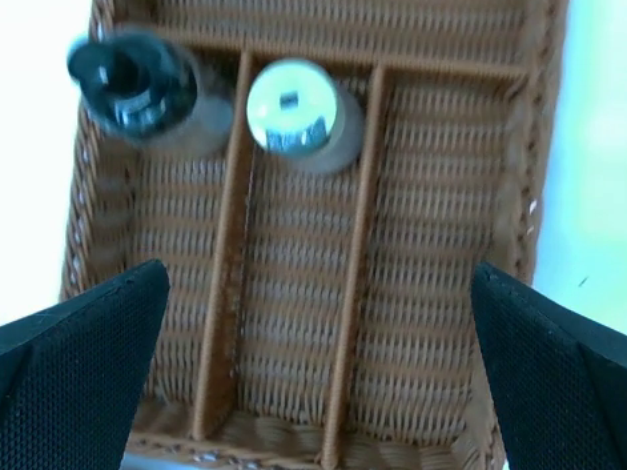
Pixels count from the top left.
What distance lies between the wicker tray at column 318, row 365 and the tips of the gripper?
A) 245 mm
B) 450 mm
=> A) 245 mm
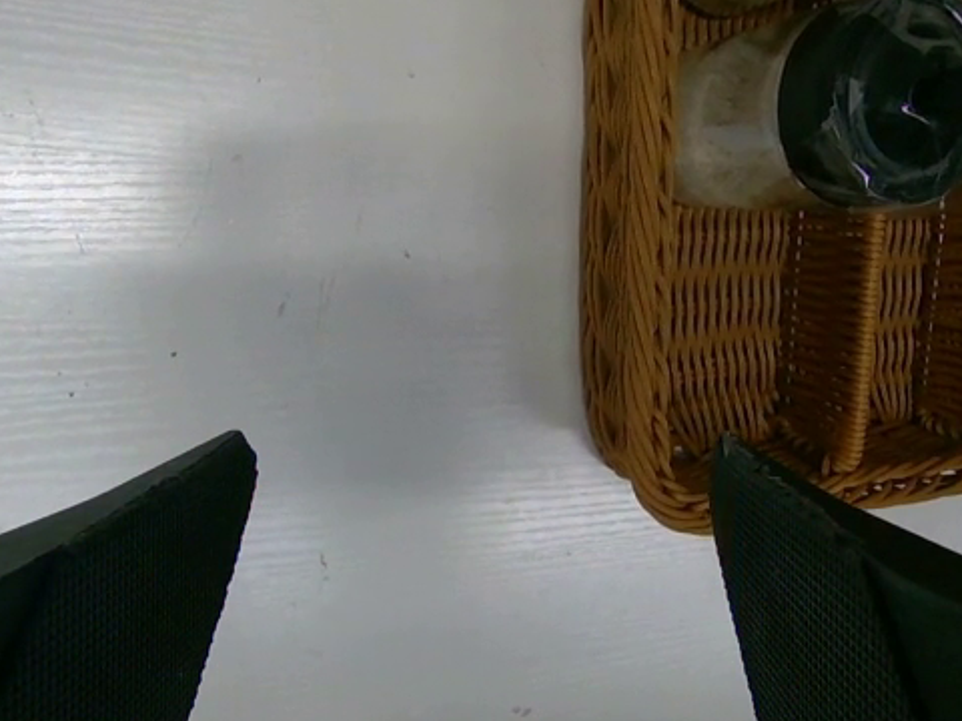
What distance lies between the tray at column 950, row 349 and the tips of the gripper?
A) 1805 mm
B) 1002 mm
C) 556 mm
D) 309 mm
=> D) 309 mm
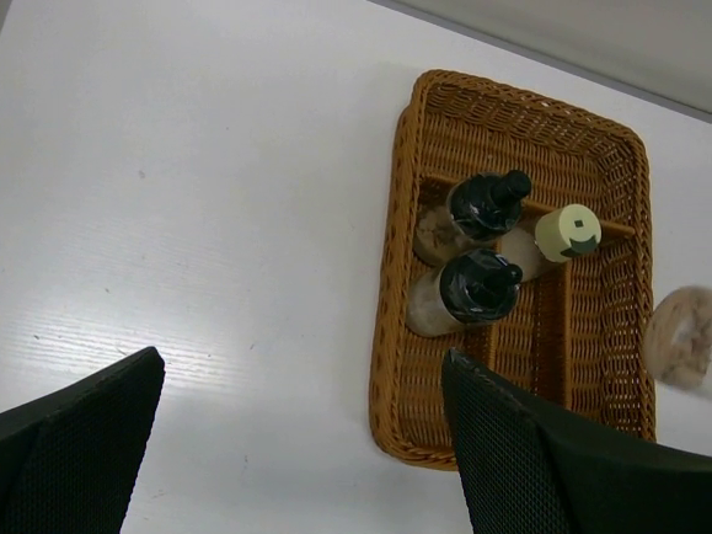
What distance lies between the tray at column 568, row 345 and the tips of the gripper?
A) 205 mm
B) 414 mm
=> B) 414 mm
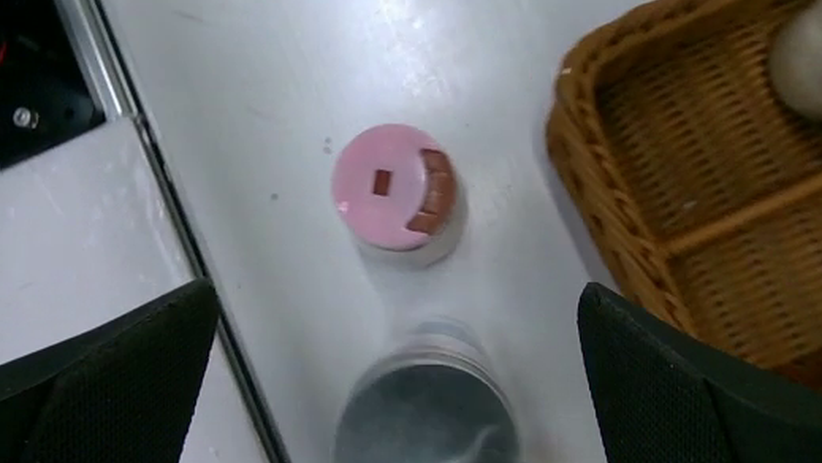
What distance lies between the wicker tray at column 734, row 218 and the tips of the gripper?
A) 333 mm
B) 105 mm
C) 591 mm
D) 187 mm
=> D) 187 mm
